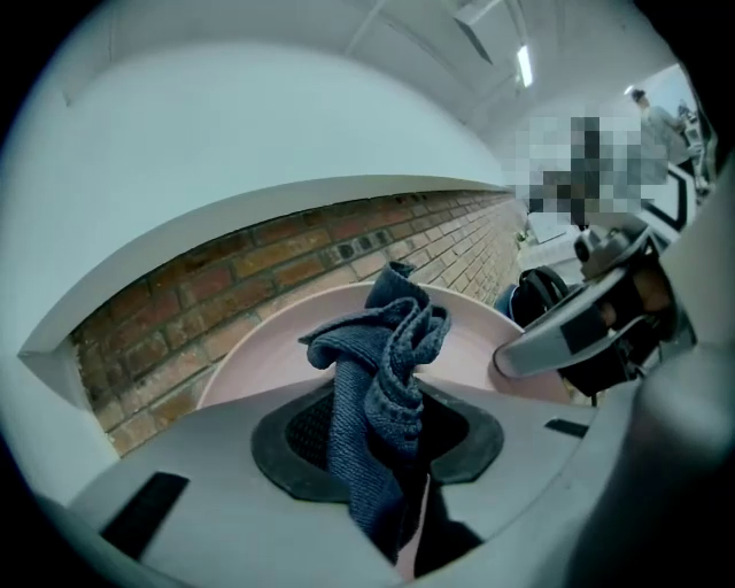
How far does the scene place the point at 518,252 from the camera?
1427 mm

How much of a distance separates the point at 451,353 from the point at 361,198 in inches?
17.40

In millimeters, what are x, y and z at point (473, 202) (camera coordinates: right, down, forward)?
(721, -644, 1049)

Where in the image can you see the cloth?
(384, 378)

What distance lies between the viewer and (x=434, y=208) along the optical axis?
28.19 inches

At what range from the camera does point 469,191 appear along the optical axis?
107.9 centimetres

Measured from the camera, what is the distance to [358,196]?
16.40 inches

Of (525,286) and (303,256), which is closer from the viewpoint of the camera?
(303,256)

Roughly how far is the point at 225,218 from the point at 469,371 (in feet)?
1.208

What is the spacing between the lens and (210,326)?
24.9 centimetres

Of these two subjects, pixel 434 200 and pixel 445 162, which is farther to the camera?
pixel 434 200

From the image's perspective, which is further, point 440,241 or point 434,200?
point 434,200

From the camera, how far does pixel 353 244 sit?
0.445 metres

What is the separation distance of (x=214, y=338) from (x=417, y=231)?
65.1 cm

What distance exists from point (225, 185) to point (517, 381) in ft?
1.296

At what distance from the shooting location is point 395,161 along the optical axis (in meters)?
0.403

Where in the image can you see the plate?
(276, 345)

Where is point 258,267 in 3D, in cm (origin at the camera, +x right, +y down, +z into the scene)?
(-23.2, -5.4, 31.9)

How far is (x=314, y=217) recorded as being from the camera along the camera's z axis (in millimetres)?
405
